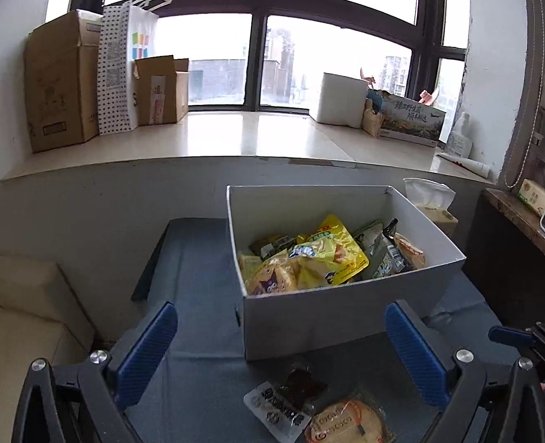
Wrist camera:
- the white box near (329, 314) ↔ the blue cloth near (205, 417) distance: 17.2 cm.
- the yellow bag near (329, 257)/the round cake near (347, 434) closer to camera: The round cake.
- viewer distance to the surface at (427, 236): 33.3 cm.
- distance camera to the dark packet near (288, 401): 21.4 cm.
